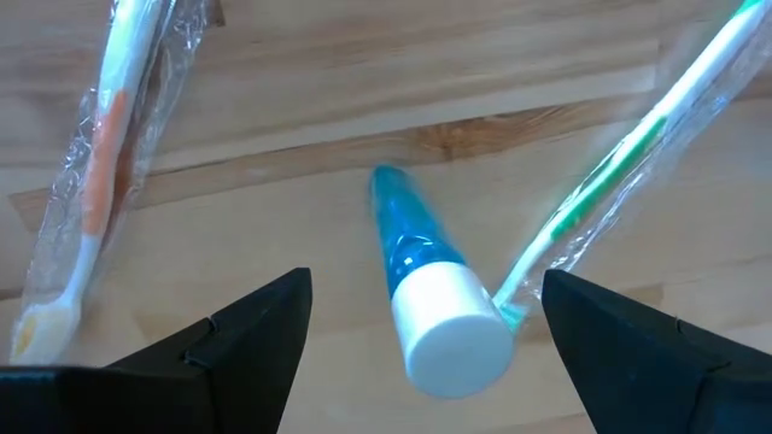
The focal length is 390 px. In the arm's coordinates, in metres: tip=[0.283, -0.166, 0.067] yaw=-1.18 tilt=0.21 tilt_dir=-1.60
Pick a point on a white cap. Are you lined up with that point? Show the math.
White cap: at (425, 316)
Going straight down, the gripper lands at: (424, 288)
Offset right in the image ≈ -0.008 m
Offset up in the image ≈ 0.014 m, after correcting for the viewing angle (in raw pixels, the point is below the landing spot)
Image right, in the arm's axes = (cos(yaw), sin(yaw)) = (cos(-1.18), sin(-1.18)) = (0.381, -0.925)
Image up, in the arm's axes = (-sin(yaw), cos(yaw)) = (0.925, 0.381)
Move = offset right × image right + offset up × image up = -0.008 × (0.381, -0.925) + 0.014 × (0.925, 0.381) = (0.010, 0.013) m
New position = tip + move = (0.283, -0.166) + (0.010, 0.013) = (0.293, -0.153) m
Length of the move = √(0.010² + 0.013²) = 0.016 m
Lined up (within 0.02 m)? 0.016 < 0.02, so yes
